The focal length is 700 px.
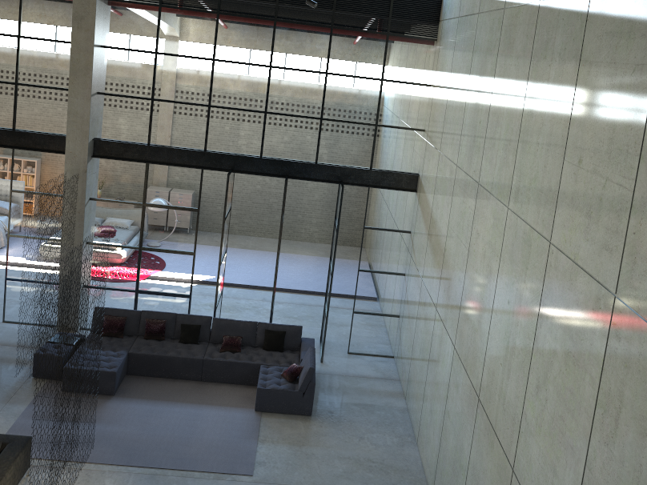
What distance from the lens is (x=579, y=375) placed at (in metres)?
5.67

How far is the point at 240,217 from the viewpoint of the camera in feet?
72.4

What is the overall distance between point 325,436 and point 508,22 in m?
7.02

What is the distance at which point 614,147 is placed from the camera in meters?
5.25

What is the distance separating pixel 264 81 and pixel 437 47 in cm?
336

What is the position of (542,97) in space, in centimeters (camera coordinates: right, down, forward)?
(222, -146, 693)

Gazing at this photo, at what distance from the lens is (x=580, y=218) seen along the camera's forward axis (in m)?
5.80

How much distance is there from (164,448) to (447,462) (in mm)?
4143

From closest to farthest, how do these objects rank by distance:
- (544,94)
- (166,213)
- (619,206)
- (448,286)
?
(619,206), (544,94), (448,286), (166,213)

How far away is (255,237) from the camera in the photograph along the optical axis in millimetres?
22178

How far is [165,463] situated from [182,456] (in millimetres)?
294

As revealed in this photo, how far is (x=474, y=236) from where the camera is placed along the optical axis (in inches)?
361

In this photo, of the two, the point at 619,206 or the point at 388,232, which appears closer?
the point at 619,206

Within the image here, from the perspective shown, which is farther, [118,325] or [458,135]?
[118,325]

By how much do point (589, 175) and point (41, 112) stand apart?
10903mm

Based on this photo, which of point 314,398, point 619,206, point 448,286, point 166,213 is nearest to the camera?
point 619,206

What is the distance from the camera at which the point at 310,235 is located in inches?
876

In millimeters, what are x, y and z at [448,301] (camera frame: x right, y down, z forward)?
(1819, 840, 10331)

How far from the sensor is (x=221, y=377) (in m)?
12.9

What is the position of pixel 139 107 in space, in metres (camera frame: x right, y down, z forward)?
(-3.51, -2.57, 13.32)

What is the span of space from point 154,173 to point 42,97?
8.25ft

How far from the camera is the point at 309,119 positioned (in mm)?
13437
